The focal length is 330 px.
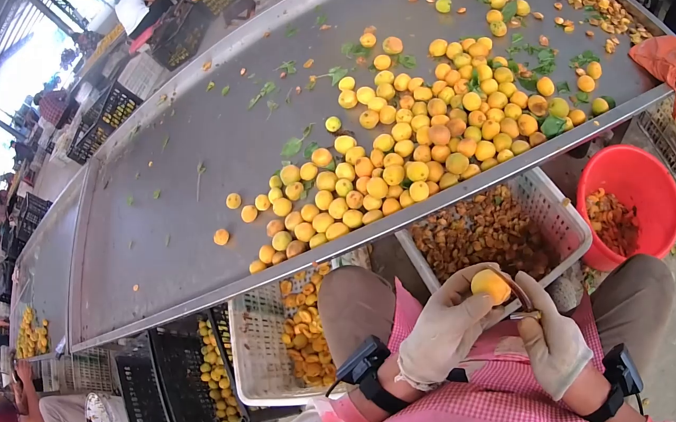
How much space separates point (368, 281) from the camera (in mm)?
572

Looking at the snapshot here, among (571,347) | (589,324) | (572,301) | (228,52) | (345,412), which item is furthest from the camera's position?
(228,52)

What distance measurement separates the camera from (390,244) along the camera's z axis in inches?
39.80

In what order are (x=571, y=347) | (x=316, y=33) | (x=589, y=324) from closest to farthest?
(x=571, y=347), (x=589, y=324), (x=316, y=33)

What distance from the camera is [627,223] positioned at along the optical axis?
2.162ft

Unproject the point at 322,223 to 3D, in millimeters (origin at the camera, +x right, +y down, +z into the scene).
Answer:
(-30, 25, 629)

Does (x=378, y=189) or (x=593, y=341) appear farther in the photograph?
(x=378, y=189)

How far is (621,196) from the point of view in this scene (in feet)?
2.19

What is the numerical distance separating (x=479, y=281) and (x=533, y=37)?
658 millimetres

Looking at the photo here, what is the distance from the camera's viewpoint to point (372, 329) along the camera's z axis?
0.51 m

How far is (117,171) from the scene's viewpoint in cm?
123.8

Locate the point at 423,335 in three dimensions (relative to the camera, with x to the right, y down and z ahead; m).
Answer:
(0.088, 0.131, 0.316)

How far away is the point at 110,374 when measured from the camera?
1.44m

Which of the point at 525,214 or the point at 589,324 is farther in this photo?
the point at 525,214

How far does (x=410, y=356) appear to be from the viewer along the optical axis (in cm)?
31.5

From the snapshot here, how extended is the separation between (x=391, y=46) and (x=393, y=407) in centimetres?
76.6

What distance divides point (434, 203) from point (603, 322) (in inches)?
14.26

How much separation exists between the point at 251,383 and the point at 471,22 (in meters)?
1.14

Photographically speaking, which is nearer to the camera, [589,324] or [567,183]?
[589,324]

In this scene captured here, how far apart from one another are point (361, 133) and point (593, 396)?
2.127 feet

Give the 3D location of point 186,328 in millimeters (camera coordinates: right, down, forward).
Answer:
(-614, 467, 1145)

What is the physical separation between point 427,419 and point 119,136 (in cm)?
176.4

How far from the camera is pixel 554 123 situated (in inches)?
19.08
